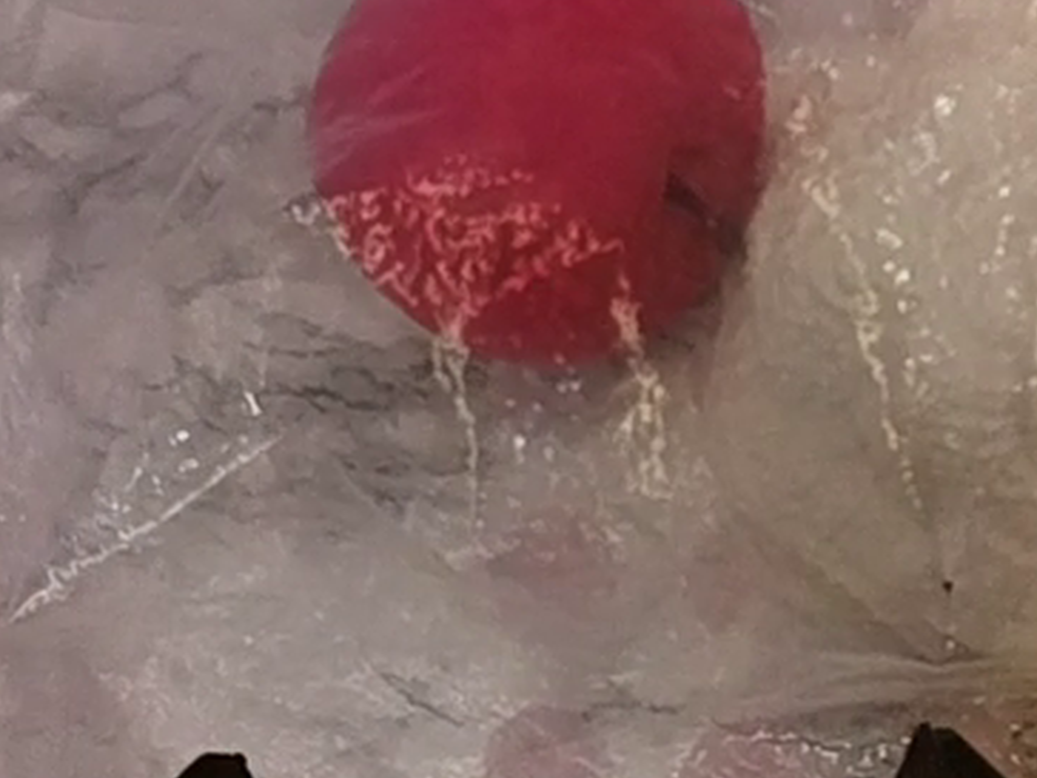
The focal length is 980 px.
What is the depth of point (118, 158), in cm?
24.1
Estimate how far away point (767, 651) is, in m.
0.177
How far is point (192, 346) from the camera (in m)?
0.223
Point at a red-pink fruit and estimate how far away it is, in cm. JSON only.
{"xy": [537, 101], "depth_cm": 13.7}
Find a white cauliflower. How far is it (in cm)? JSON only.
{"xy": [1029, 371], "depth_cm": 11.4}
